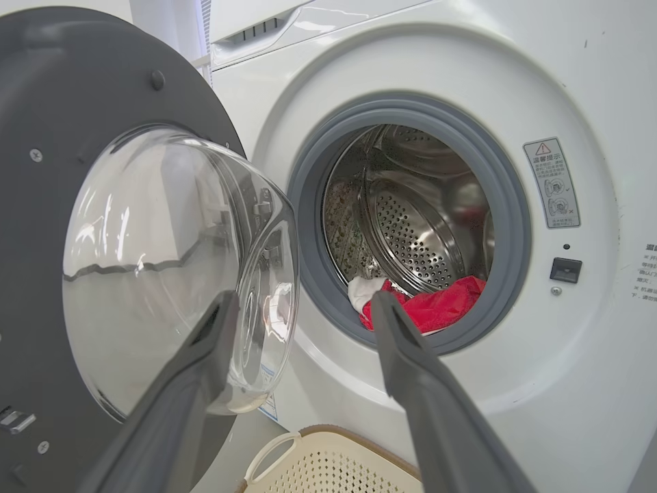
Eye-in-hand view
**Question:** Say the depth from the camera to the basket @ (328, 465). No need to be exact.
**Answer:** The basket @ (328, 465) has a depth from the camera of 566 mm.

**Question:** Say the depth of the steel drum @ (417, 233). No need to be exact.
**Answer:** The steel drum @ (417, 233) has a depth from the camera of 826 mm.

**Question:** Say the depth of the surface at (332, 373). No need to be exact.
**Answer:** The surface at (332, 373) has a depth from the camera of 556 mm.

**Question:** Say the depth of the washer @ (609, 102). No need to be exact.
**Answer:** The washer @ (609, 102) has a depth from the camera of 279 mm.

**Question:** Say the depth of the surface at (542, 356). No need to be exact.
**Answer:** The surface at (542, 356) has a depth from the camera of 366 mm.

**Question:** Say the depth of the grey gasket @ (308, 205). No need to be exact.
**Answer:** The grey gasket @ (308, 205) has a depth from the camera of 554 mm.

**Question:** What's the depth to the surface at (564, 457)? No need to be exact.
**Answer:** Along the camera's viewing axis, the surface at (564, 457) is 357 mm out.

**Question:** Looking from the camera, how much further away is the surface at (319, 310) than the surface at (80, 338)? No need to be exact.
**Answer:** In this image, the surface at (319, 310) is behind the surface at (80, 338) by roughly 348 mm.

